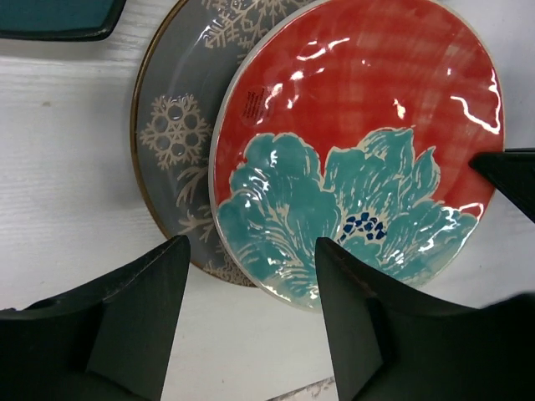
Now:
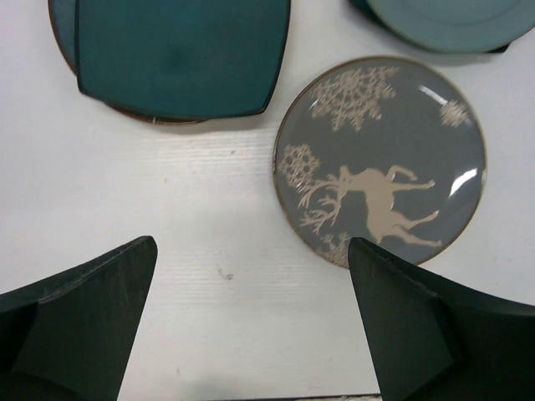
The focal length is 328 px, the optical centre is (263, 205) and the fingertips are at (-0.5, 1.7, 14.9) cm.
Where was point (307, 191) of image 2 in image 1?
[192, 176]
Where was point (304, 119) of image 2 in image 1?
[193, 49]
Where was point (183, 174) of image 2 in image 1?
out of view
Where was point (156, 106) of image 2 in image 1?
out of view
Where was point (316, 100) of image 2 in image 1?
[214, 15]
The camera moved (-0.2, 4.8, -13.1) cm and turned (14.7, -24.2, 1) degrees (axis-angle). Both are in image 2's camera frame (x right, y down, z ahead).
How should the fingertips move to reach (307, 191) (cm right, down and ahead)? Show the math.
Match in image 1: (192, 176)
Lens distortion: small
Without the rotation = (192, 176) rotated by (-14.7, 24.2, -1) degrees = (334, 262)
Shift in y = 262 - 191 = 71 px
Pixels from centre = 262 - 205 = 57 px
Depth = (focal length · move down - pixels from centre · move ahead) / shift = (328 · 4.8 - 57 · (-13.1)) / 71 = (1574.4 - (-746.7)) / 71 = 2321.1 / 71 = 32.7 cm
Right of the camera = (x - centre x) · depth / focal length = (307 - 263) · 32.7 / 328 = 4.4 cm
Down from the camera = (y - centre y) · depth / focal length = (191 - 205) · 32.7 / 328 = -1.4 cm
Offset = (right, down, depth) - fingertips = (4.4, -1.4, 32.7) - (-0.5, 1.7, 14.9) = (4.9, -3.1, 17.8) cm
Between the fingers? no
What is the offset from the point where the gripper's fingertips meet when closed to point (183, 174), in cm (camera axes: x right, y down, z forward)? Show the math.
Match in image 1: out of view, so can't triangulate
Depth by eye ≈ 33.3 cm
Right of the camera = (x - centre x) · depth / focal length = (183 - 263) · 33.3 / 328 = -8.1 cm
Down from the camera = (y - centre y) · depth / focal length = (174 - 205) · 33.3 / 328 = -3.1 cm
Offset = (right, down, depth) - fingertips = (-8.1, -3.1, 33.3) - (-0.5, 1.7, 14.9) = (-7.6, -4.8, 18.4) cm
Between the fingers? no
